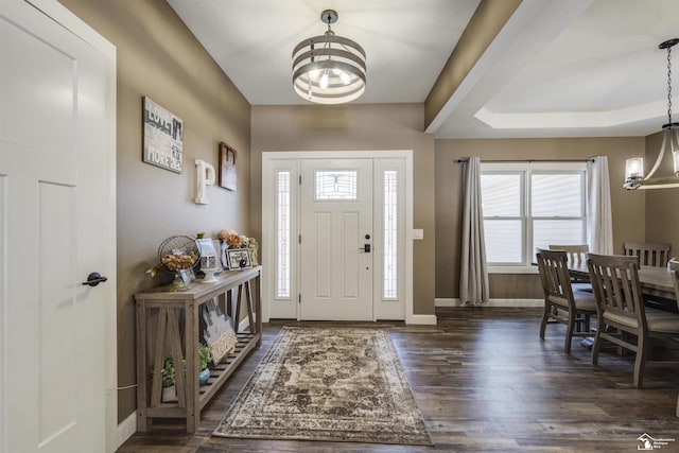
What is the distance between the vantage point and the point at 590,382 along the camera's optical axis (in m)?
2.44

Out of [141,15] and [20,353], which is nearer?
[20,353]

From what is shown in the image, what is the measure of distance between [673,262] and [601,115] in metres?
2.77

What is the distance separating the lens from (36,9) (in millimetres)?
1259

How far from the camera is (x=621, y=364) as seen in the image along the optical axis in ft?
9.09

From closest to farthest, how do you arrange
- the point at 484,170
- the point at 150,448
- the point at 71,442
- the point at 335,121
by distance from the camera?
the point at 71,442 → the point at 150,448 → the point at 335,121 → the point at 484,170

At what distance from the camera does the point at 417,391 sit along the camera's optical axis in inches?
90.0

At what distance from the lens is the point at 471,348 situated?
312 centimetres

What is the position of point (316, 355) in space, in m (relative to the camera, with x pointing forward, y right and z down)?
(2.89, -0.21, 1.22)

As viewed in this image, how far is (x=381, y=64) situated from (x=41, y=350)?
317 centimetres

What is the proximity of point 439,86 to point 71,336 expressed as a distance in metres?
3.51

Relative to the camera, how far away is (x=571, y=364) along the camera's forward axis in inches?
108

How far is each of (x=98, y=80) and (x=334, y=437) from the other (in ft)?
7.59

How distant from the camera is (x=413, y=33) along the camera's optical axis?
2492 mm

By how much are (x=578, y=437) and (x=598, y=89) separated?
366 centimetres

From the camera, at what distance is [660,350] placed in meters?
2.97

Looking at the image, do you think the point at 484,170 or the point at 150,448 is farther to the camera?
the point at 484,170

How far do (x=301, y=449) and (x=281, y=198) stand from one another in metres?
2.92

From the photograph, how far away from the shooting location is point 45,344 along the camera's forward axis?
4.22 feet

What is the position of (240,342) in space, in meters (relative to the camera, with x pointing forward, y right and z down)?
(2.93, -0.95, 1.10)

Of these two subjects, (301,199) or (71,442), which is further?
(301,199)

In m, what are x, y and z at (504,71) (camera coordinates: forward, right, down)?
(2.50, 1.34, -1.26)

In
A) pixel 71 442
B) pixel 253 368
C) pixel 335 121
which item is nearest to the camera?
pixel 71 442
